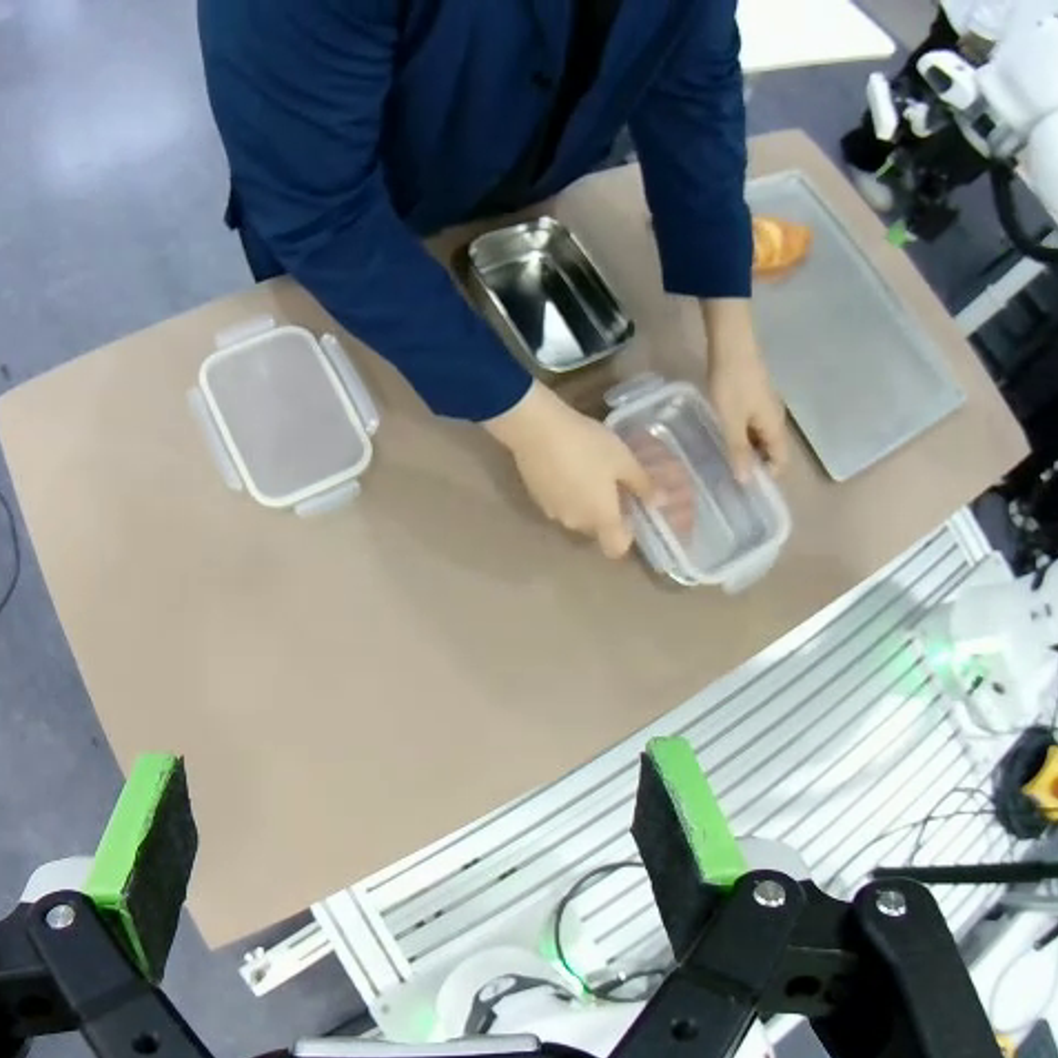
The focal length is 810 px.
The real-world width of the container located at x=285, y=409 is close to 16.7 centimeters.
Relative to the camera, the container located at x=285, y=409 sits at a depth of 79.4 centimeters.
